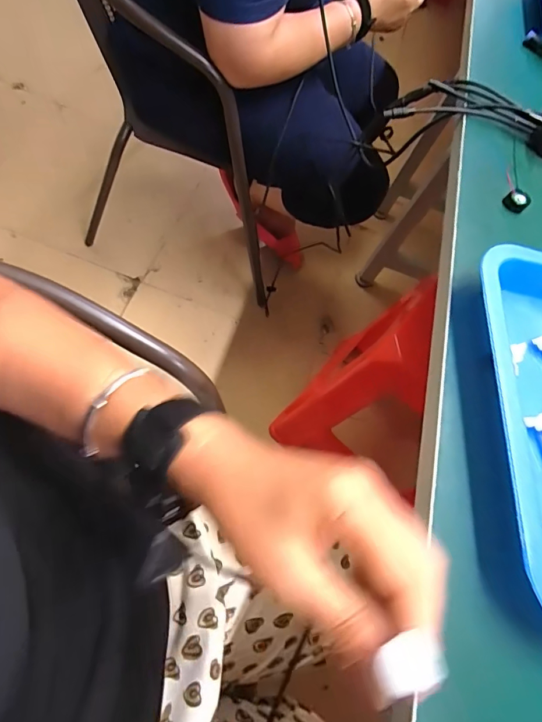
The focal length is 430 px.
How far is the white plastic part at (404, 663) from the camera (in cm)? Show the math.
Opposite edges: (372, 676), (444, 656)
Physical span ≈ 2.9 cm
Apparent span = √((444 - 372)² + (676 - 656)²) = 75 px
Depth = focal length · physical span / apparent span = 430 · 2.9 / 75 = 16.6 cm
